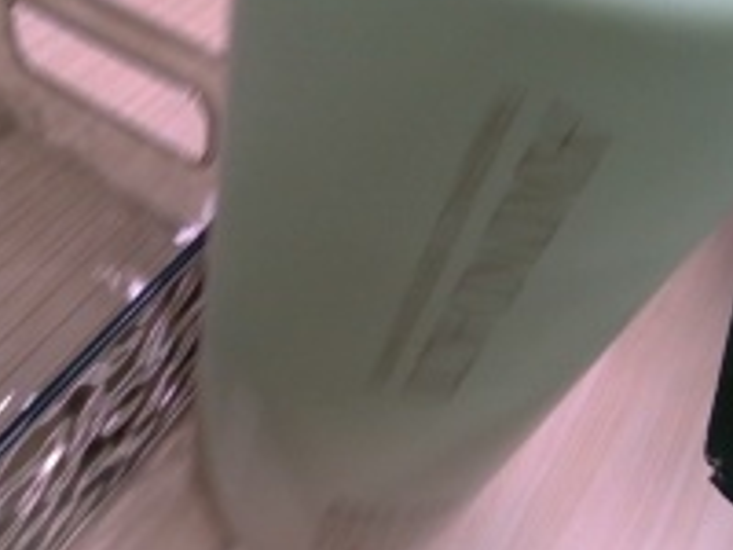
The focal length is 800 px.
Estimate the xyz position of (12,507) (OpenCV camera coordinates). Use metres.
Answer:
(-0.075, 0.050, 0.161)

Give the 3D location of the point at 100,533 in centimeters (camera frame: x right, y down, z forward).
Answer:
(-7.3, 7.2, 21.2)

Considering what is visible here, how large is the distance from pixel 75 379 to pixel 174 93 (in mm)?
189

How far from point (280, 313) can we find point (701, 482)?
18.8 cm

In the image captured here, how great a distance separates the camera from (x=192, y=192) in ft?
0.90

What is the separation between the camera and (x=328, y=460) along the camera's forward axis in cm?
16.2

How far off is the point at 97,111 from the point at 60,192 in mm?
33

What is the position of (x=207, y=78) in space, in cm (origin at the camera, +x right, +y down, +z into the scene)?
(-4.4, -5.4, 21.5)

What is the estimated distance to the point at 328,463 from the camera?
0.16 m

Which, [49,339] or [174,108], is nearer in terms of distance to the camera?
[49,339]

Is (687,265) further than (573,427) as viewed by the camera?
Yes

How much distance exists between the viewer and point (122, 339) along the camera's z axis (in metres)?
0.17

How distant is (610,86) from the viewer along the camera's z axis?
0.09 m

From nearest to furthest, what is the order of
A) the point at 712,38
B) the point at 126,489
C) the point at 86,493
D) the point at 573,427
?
the point at 712,38 < the point at 86,493 < the point at 126,489 < the point at 573,427

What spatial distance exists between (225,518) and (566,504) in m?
0.10

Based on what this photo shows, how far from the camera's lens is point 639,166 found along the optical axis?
9.4 centimetres

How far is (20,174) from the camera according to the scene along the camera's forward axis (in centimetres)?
27.5

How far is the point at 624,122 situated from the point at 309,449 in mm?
97

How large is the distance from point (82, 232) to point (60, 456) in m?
0.12

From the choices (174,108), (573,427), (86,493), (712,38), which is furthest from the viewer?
(174,108)

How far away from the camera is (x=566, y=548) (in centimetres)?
24.3

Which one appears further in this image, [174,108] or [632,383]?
[174,108]

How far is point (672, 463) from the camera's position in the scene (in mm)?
270
